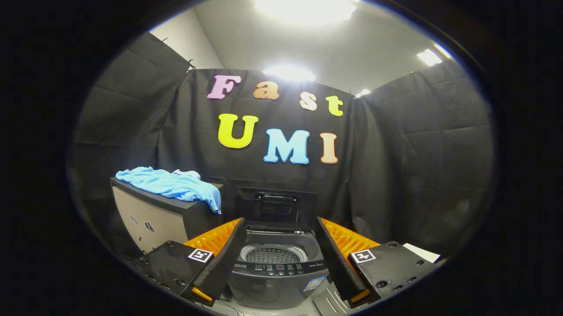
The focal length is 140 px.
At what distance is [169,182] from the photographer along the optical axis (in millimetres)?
327

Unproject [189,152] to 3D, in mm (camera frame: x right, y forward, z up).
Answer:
(-727, 926, 102)

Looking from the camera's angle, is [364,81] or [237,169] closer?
[237,169]

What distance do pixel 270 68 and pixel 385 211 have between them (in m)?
3.244

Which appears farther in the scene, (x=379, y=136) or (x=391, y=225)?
(x=379, y=136)

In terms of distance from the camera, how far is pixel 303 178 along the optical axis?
110.8cm

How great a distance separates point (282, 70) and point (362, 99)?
1975 millimetres

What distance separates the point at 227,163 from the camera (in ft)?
3.390

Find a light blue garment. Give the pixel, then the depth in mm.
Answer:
[172,184], 317 mm

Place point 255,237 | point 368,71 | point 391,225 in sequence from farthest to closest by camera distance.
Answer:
point 368,71 > point 391,225 > point 255,237

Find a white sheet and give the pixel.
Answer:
[421, 252]

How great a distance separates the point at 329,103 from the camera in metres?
1.253

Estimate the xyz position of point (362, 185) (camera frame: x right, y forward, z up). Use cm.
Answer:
(60.0, 99.0, -19.0)

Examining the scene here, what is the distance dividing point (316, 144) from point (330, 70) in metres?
2.256

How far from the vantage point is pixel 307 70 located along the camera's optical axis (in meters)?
2.281

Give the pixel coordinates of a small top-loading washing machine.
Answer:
(277, 268)

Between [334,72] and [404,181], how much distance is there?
8.725ft

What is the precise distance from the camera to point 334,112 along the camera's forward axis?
1.245 meters

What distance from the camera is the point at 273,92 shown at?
3.799 feet

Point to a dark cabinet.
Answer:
(155, 218)

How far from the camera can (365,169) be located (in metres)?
1.003
